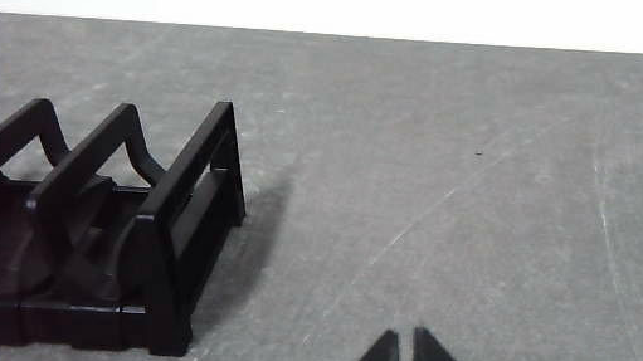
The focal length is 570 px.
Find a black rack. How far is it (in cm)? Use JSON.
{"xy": [101, 267], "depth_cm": 27.3}
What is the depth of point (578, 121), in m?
0.52
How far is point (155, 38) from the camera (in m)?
0.63
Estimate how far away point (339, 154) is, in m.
0.44
